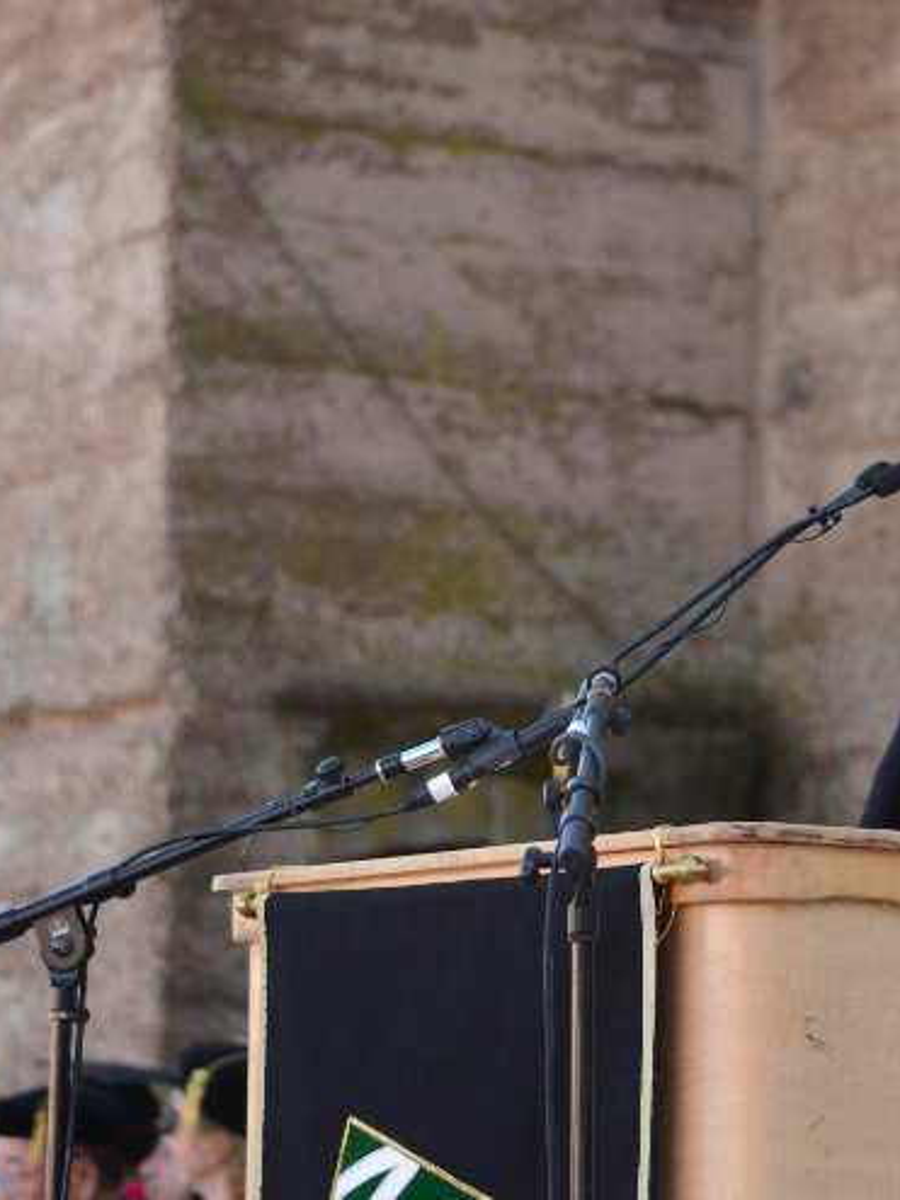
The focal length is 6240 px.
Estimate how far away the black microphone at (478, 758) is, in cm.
638.3
